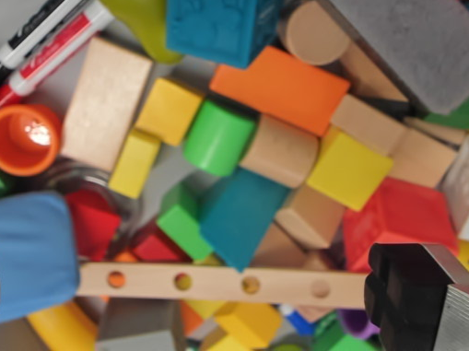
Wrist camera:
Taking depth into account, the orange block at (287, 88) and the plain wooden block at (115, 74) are 12 cm apart.
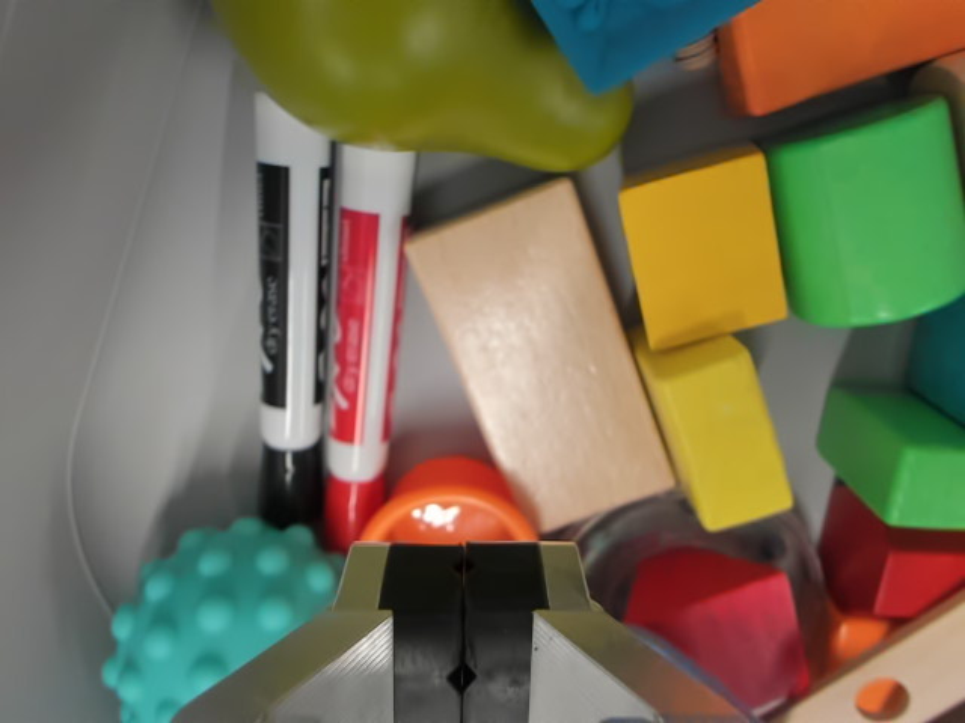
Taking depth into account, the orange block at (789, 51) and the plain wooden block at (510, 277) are 8 cm apart.
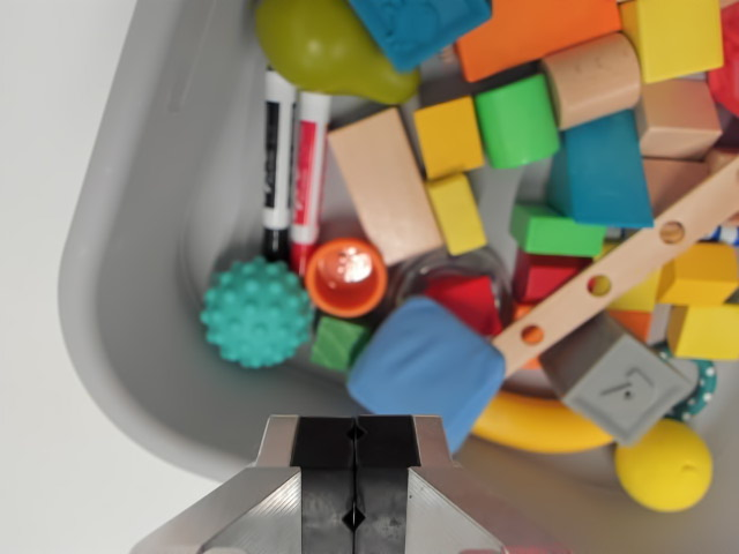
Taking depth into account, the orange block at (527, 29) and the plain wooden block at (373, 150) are 11 cm apart.
